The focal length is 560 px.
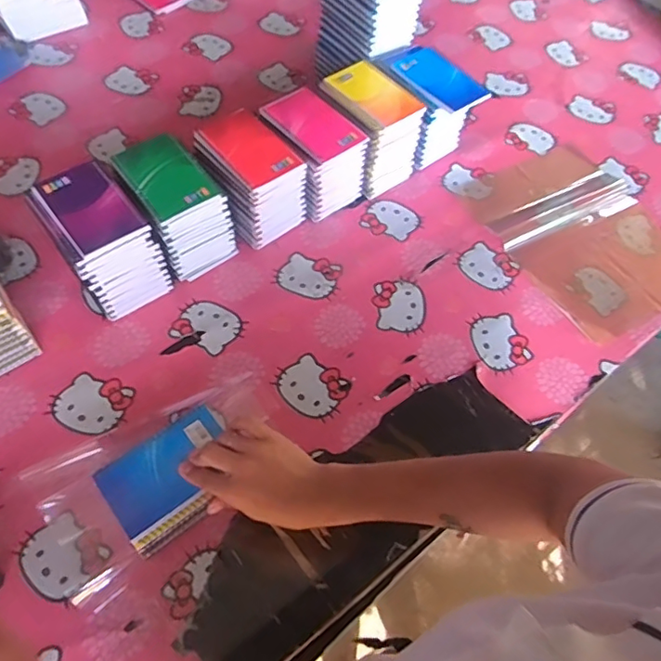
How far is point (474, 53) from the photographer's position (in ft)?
3.717

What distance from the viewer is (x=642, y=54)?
1.150 meters

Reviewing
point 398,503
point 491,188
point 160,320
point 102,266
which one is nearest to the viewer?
point 398,503

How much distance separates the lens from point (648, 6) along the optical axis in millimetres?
1286

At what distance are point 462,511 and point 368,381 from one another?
0.799 feet

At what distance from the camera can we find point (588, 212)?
0.881 m

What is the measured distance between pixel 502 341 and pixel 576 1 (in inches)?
37.66

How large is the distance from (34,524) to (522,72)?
1091mm

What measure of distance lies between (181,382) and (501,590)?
3.541 feet

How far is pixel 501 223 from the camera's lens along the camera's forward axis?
34.39 inches

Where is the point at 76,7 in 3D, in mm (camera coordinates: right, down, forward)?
(-471, -598, 1036)

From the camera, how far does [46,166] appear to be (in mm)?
863

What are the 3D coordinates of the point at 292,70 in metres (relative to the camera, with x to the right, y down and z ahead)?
(-0.069, -0.479, 1.029)

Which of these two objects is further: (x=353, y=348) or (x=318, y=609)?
(x=353, y=348)

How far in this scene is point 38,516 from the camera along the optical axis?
1.941ft

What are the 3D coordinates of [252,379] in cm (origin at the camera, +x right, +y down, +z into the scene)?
(-9.7, 6.0, 69.3)

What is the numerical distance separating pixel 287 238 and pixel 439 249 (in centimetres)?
22.5

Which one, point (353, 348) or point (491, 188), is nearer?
point (353, 348)

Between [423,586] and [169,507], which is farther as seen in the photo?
[423,586]

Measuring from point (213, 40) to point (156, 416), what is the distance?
751mm

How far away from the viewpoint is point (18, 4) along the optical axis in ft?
3.139

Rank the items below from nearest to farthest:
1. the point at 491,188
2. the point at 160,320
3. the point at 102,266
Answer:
the point at 102,266
the point at 160,320
the point at 491,188

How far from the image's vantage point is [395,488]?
505 millimetres
